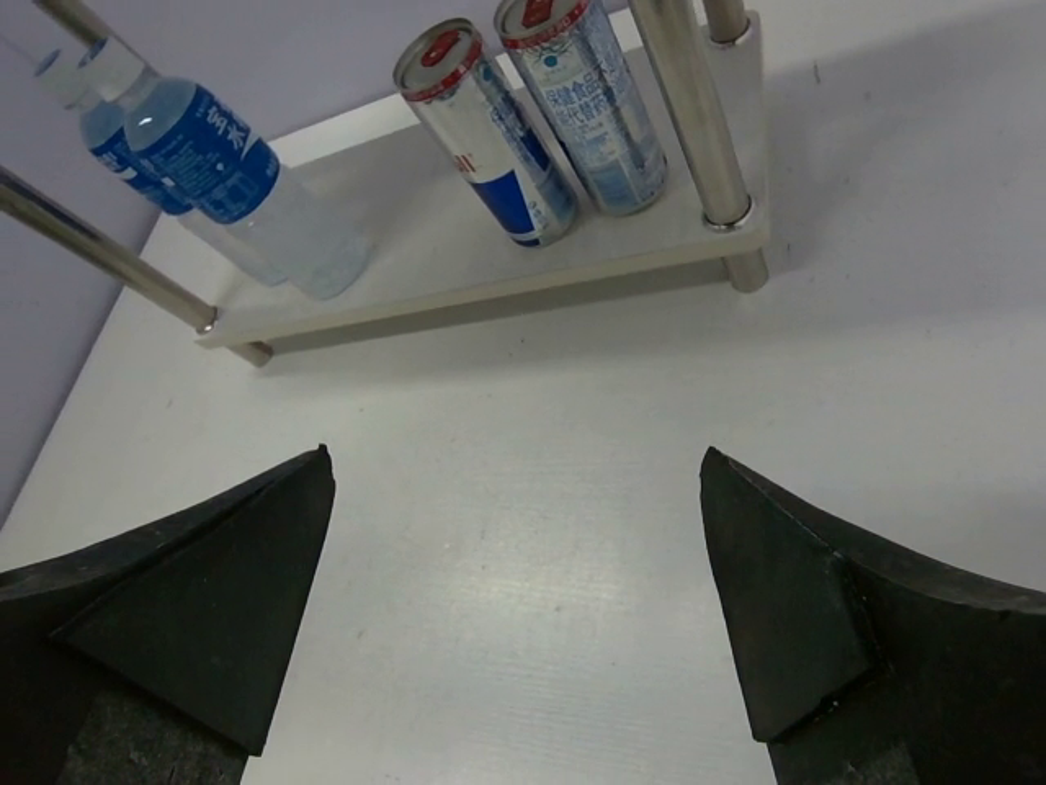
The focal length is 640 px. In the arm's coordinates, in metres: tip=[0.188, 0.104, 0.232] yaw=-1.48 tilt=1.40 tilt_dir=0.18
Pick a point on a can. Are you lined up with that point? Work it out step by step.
Can: pixel (455, 89)
Spot straight below the gripper: (734, 621)
Gap right in the image ~ -0.066 m
Gap up in the image ~ 0.235 m
Image right, in the arm's axes = (cos(yaw), sin(yaw)) = (cos(-1.48), sin(-1.48)) = (0.091, -0.996)
Image up, in the arm's axes = (-sin(yaw), cos(yaw)) = (0.996, 0.091)
Move = gap right * image right + gap up * image up = -0.066 * (0.091, -0.996) + 0.235 * (0.996, 0.091) = (0.228, 0.087) m
Target = tip + move = (0.188, 0.104) + (0.228, 0.087) = (0.416, 0.191) m
Distance to move = sqrt(0.228**2 + 0.087**2) = 0.244 m
Lined up (within 0.02 m)? 0.244 >= 0.02, so no
